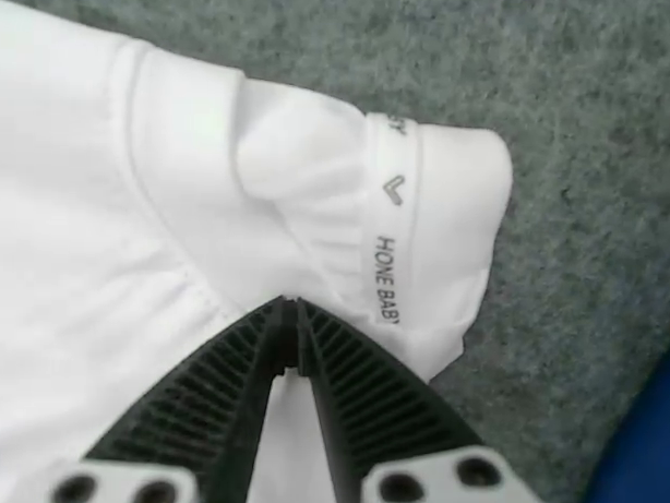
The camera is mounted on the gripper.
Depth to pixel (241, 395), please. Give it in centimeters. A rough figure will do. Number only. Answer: 9
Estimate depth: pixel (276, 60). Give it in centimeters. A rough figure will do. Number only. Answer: 11
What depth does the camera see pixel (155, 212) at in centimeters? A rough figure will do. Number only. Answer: 11
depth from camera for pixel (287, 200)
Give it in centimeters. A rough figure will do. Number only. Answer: 11
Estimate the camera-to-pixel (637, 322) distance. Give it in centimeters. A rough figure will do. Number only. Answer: 13
